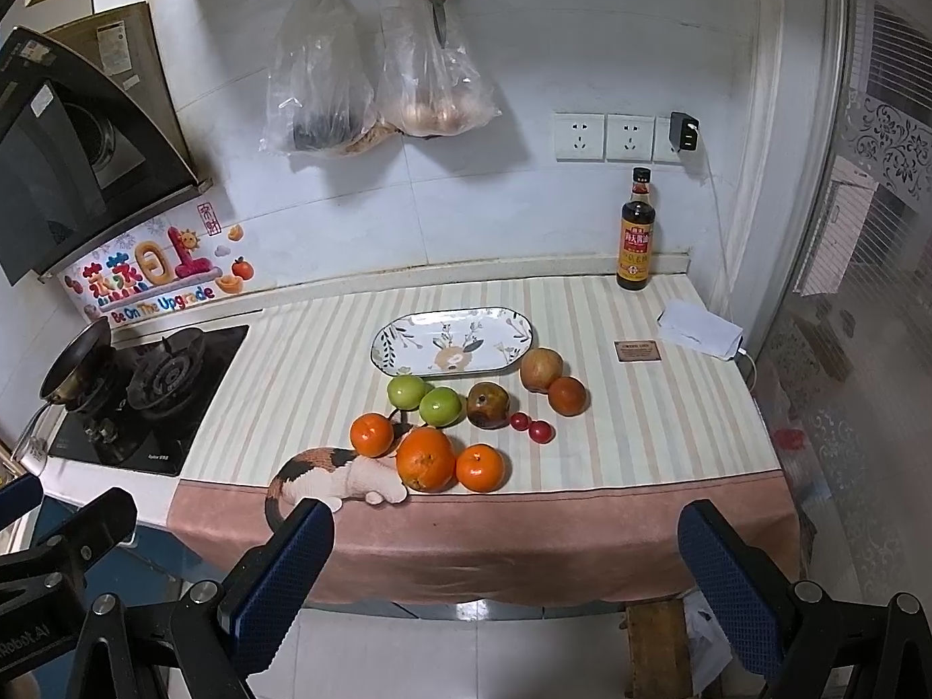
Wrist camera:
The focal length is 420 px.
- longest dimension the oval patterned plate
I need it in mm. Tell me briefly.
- About 286 millimetres, I think.
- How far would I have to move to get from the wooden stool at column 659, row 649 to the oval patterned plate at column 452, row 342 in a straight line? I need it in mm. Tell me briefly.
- I get 885 millimetres.
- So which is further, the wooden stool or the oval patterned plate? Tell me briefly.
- That's the wooden stool.
